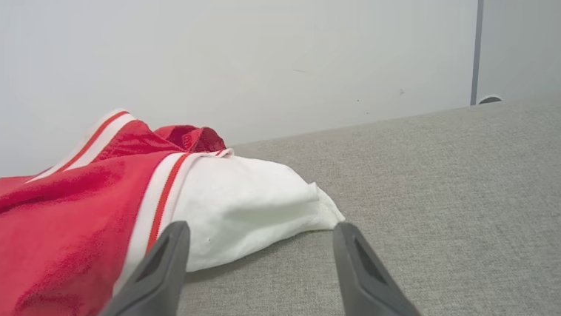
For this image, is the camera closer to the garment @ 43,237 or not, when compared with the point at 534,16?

Yes

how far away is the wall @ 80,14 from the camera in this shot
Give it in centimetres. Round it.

Estimated at 52 cm.

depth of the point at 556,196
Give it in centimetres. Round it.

I'd say 24 cm.

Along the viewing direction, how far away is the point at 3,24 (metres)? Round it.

Roughly 0.52 m from the viewpoint.

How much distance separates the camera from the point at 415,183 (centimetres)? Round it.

27 cm, roughly.

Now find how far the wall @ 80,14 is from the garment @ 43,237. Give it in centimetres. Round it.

Roughly 45 cm in a straight line.

